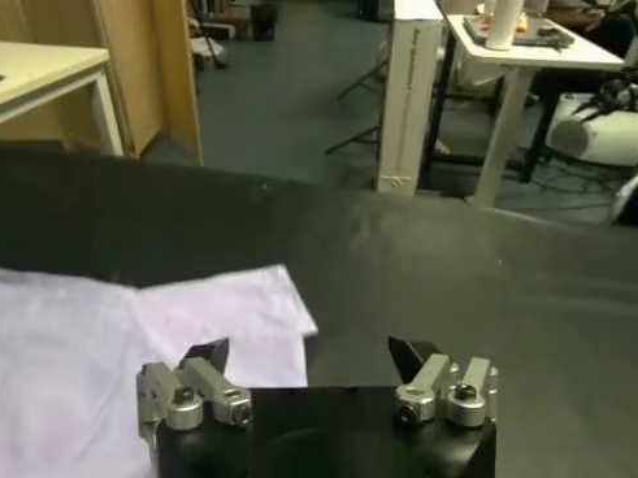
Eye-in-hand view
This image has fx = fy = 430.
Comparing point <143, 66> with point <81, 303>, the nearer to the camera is point <81, 303>.
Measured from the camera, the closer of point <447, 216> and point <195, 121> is point <447, 216>.
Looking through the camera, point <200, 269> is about 42.0 cm away.
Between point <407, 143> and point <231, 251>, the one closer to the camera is point <231, 251>.
